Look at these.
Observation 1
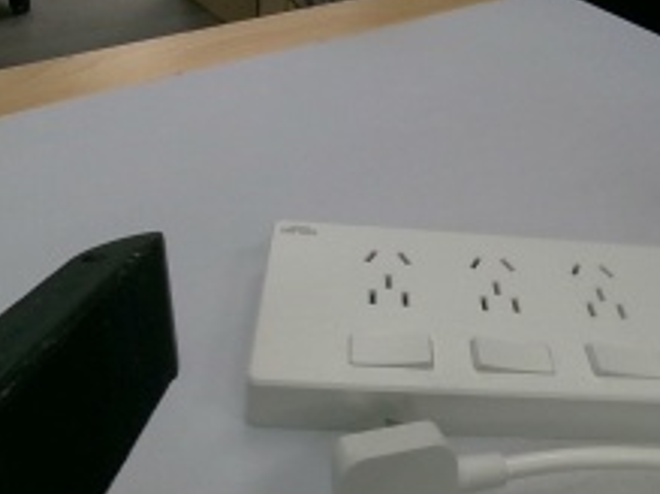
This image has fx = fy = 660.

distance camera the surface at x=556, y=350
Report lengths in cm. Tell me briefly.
Depth: 23.7 centimetres.
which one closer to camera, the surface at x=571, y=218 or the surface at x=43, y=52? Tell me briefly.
The surface at x=571, y=218 is closer to the camera.
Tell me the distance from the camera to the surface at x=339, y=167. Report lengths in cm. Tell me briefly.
36.0 centimetres.
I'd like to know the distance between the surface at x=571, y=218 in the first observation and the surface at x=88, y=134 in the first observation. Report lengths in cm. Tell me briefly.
It's about 26.4 centimetres.
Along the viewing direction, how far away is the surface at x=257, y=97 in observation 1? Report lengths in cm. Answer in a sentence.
The camera is 41.0 centimetres from the surface at x=257, y=97 in observation 1.
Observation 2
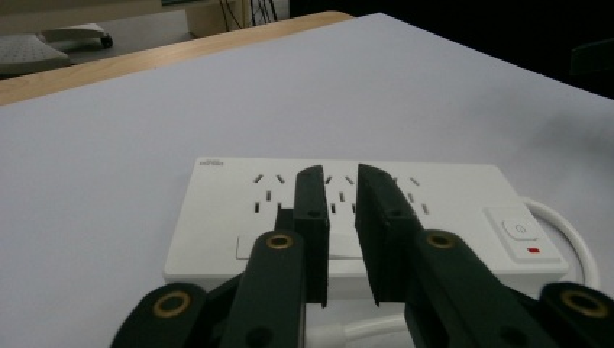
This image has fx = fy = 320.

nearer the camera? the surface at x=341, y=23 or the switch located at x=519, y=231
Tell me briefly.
The switch located at x=519, y=231, it seems.
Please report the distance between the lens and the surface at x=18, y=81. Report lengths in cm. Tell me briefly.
Roughly 32.4 centimetres.
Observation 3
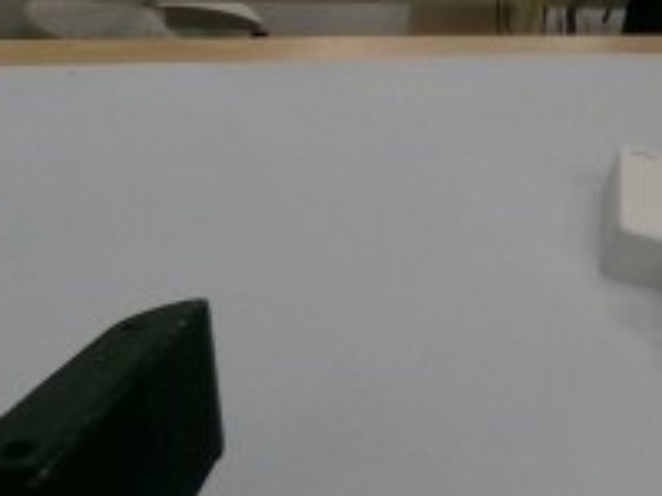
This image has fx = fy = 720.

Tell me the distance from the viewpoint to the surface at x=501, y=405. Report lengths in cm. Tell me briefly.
It's roughly 22.7 centimetres from the lens.
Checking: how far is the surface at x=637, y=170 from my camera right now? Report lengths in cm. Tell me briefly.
It's roughly 32.3 centimetres from the lens.
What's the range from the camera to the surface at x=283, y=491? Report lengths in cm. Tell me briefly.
Close to 19.6 centimetres.
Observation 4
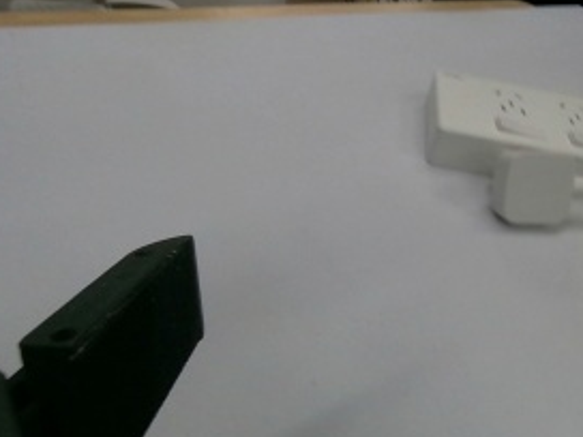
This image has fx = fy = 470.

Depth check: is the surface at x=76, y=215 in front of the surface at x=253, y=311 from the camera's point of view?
nope
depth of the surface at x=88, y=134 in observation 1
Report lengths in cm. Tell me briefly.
That's 36.6 centimetres.
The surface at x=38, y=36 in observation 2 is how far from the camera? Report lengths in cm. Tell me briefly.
142.3 centimetres, roughly.
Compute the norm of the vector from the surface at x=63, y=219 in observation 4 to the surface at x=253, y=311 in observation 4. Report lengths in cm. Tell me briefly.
About 9.3 centimetres.
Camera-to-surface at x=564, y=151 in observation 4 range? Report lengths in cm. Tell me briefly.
Somewhere near 24.0 centimetres.
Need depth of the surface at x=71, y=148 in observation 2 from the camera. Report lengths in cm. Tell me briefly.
23.5 centimetres.
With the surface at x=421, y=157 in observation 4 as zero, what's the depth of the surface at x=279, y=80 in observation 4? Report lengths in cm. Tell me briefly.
It's 6.5 centimetres deeper.
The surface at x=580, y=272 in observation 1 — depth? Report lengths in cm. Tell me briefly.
27.0 centimetres.
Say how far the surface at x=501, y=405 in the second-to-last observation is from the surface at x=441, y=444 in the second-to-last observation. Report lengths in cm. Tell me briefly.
2.8 centimetres
